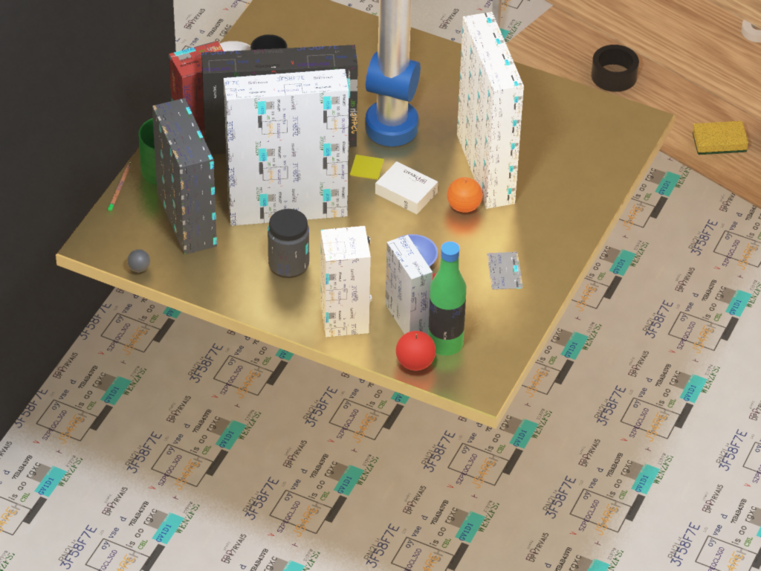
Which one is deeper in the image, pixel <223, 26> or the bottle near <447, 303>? pixel <223, 26>
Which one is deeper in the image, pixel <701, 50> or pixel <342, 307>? pixel <701, 50>
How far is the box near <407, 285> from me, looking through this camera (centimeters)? 459 centimeters
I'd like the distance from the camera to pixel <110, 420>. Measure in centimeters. 545 centimeters
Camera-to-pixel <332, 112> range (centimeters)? 468 centimeters
